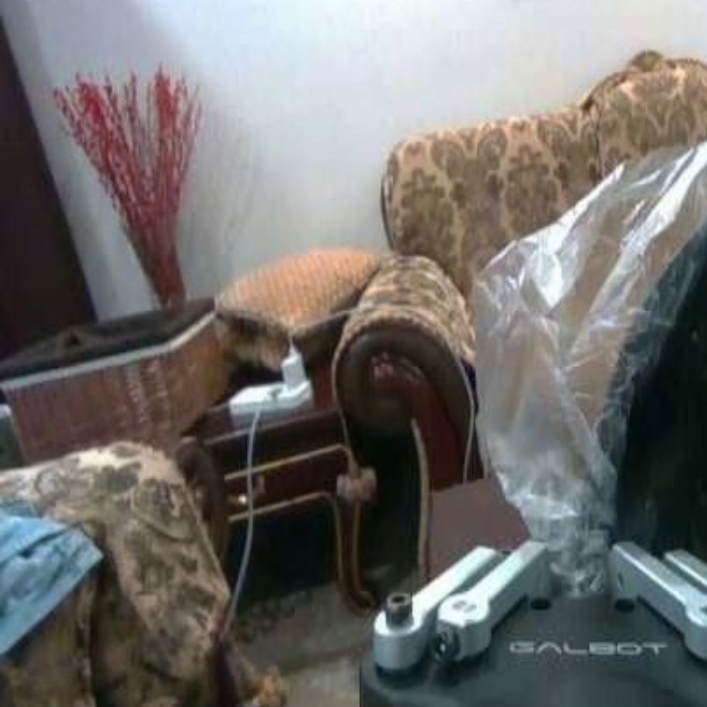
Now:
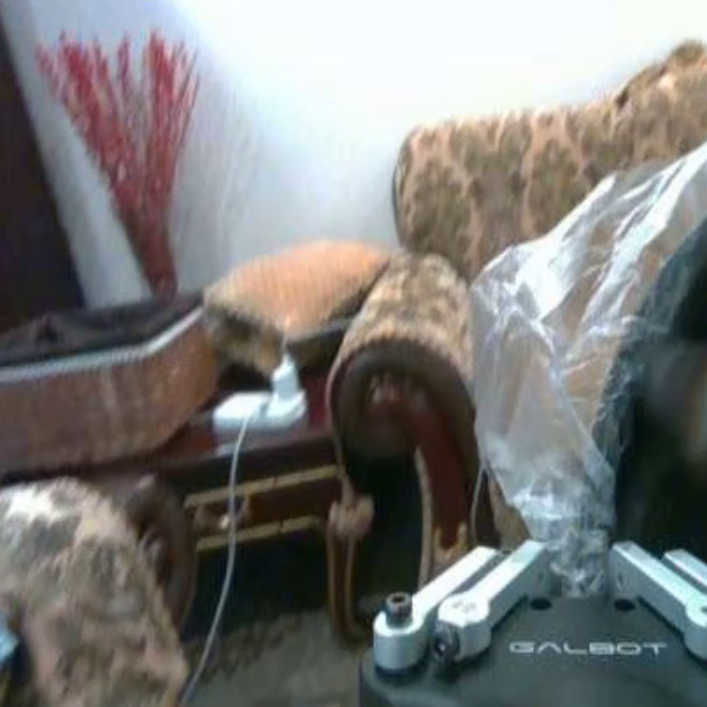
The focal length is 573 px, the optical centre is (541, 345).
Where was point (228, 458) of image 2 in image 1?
[246, 437]
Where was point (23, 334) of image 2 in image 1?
[54, 343]
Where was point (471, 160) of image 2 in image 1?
[452, 166]
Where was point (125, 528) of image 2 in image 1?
[177, 472]
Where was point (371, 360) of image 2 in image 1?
[370, 341]
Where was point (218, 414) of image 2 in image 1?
[233, 403]
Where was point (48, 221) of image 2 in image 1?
[62, 247]
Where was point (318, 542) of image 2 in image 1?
[326, 515]
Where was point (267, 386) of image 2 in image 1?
[275, 377]
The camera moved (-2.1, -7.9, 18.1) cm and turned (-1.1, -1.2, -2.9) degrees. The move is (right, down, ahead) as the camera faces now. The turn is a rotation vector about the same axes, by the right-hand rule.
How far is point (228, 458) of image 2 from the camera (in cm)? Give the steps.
Same point in image 1: (246, 437)
Lens distortion: small, but non-square pixels can throw off triangulation
Estimated depth ~ 133.5 cm
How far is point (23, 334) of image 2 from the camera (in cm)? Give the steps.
Same point in image 1: (54, 343)
Lens distortion: small
Corrected for the turn = (54, 343) rotated by (1.1, 1.2, 2.9) degrees = (75, 308)
Disparity in x = 75 - 23 = 52 px
Pixels from centre = 75 - 541 = -466 px
Depth = (focal length * move right - pixels from centre * move ahead) / disparity = (573 * (-2.1) - (-466) * 18.1) / 52 = (-1203.3 - (-8434.6)) / 52 = 7231.3 / 52 = 139.1 cm
